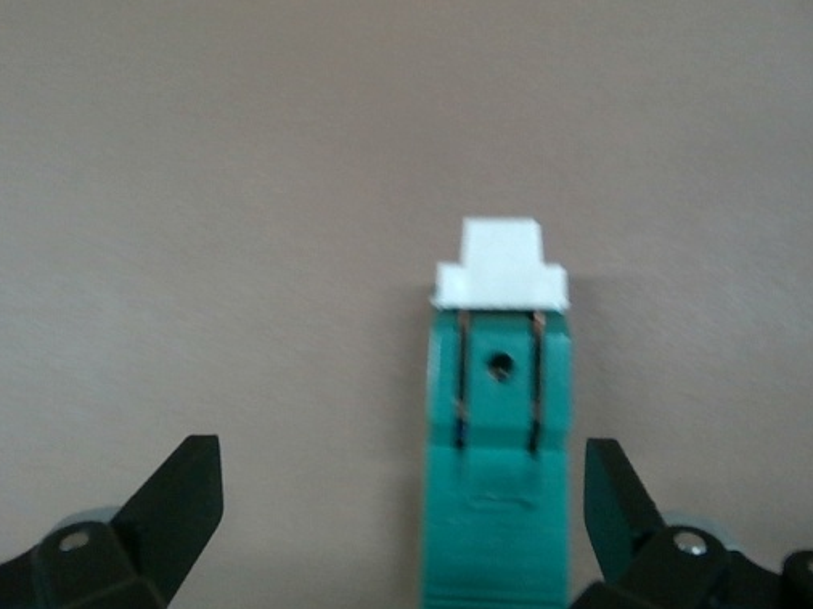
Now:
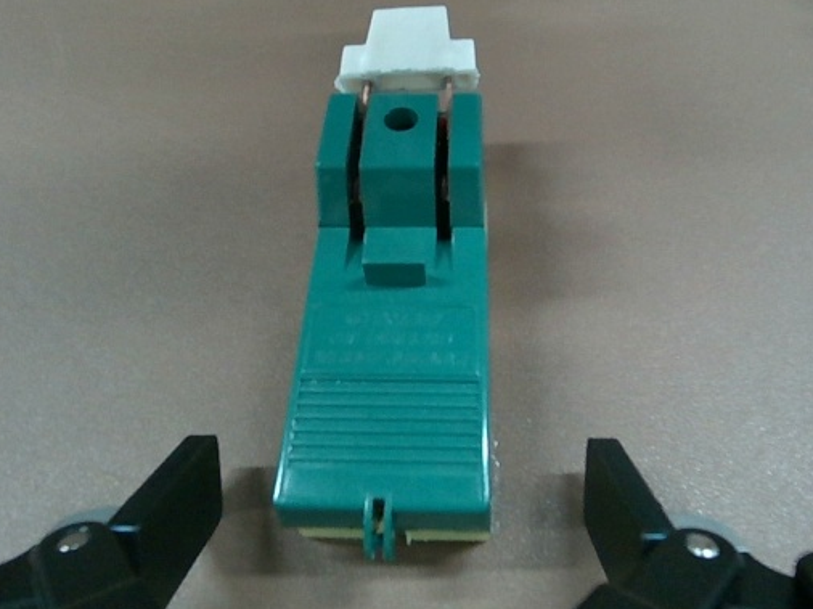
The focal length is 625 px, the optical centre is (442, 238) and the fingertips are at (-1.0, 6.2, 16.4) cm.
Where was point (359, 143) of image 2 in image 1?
[460, 377]
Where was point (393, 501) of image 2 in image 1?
out of view
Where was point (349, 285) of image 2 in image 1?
[458, 505]
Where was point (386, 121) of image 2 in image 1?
[487, 364]
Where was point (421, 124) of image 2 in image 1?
[517, 371]
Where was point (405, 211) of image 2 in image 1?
[502, 442]
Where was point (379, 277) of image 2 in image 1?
[483, 503]
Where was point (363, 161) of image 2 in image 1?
[469, 412]
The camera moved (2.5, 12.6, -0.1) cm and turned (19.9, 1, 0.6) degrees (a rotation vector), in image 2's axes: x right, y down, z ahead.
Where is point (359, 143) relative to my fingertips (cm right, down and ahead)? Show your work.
Same point in image 1: (460, 377)
Lens distortion: small
Corrected for the turn = (460, 377) rotated by (-19.9, -1, -0.6) degrees = (454, 635)
Disparity in y = 635 - 143 = 492 px
Pixels from centre = 635 - 238 = 397 px
Depth = (focal length * move down - pixels from centre * move ahead) / disparity = (625 * 12.6 - 397 * (-0.1)) / 492 = (7875 - (-39.7)) / 492 = 7914.7 / 492 = 16.1 cm
Right of the camera = (x - centre x) * depth / focal length = (359 - 442) * 16.1 / 625 = -2.1 cm
Down from the camera = (y - centre y) * depth / focal length = (143 - 238) * 16.1 / 625 = -2.4 cm
From the fingertips = (right, down, depth) - fingertips = (-2.1, -2.4, 16.1) - (-1.0, 6.2, 16.4) = (-1.1, -8.6, -0.3) cm
If I closed now, would that point be between the fingertips? no
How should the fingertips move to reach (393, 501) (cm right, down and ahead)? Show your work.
Same point in image 1: out of view, so can't triangulate
Estimated depth ~ 11.8 cm
Right of the camera = (x - centre x) * depth / focal length = (393 - 442) * 11.8 / 625 = -0.9 cm
Down from the camera = (y - centre y) * depth / focal length = (501 - 238) * 11.8 / 625 = 5.0 cm
From the fingertips = (right, down, depth) - fingertips = (-0.9, 5.0, 11.8) - (-1.0, 6.2, 16.4) = (0.1, -1.2, -4.6) cm
If I closed now, would that point be between the fingertips? maybe
